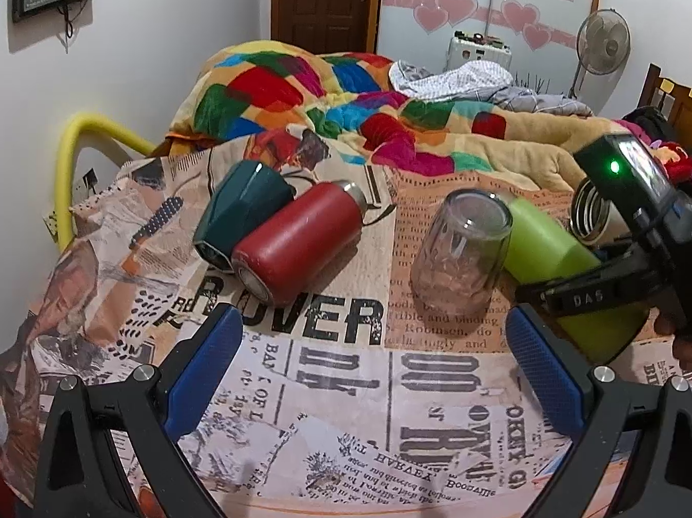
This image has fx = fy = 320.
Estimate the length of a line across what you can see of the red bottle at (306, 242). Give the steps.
Actual size: about 5.7 cm
Opposite edges: (280, 210), (325, 265)
Size in pixels = sqrt((325 - 280)^2 + (265 - 210)^2) = 71 px
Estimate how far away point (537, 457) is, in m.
0.149
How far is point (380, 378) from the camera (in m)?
0.201
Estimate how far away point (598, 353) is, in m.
0.186
